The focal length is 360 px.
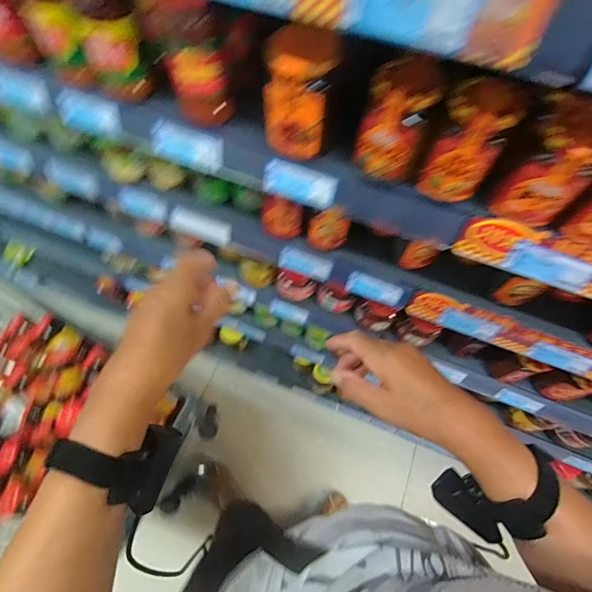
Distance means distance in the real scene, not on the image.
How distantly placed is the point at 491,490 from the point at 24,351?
3.366ft

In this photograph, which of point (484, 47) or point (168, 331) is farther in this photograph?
point (168, 331)

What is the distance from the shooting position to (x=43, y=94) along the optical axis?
0.479 meters

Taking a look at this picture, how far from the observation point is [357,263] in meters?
0.571

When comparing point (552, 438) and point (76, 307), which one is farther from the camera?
point (76, 307)

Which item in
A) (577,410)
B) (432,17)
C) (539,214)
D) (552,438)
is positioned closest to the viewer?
(432,17)

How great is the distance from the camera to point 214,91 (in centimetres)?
39.8

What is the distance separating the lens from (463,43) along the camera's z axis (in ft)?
0.803

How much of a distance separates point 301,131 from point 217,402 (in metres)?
1.175

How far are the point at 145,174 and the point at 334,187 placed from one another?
352 millimetres

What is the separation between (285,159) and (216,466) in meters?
1.133

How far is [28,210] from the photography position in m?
0.880

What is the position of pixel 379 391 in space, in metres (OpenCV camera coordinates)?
(0.078, 0.089, 0.341)

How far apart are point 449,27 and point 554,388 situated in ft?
2.182

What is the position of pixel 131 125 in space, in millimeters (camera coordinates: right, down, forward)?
(-215, -223, 478)

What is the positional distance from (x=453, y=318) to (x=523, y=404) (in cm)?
33.5

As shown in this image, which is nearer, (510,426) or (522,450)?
(522,450)

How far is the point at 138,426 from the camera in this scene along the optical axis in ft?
0.942

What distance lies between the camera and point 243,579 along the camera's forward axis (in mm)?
374

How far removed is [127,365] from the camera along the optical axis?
0.960 feet

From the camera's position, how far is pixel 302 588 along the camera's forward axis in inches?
11.75

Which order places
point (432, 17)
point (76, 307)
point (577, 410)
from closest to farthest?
point (432, 17), point (577, 410), point (76, 307)

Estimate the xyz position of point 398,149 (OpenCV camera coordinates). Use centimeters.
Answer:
(10.0, -14.2, 35.4)
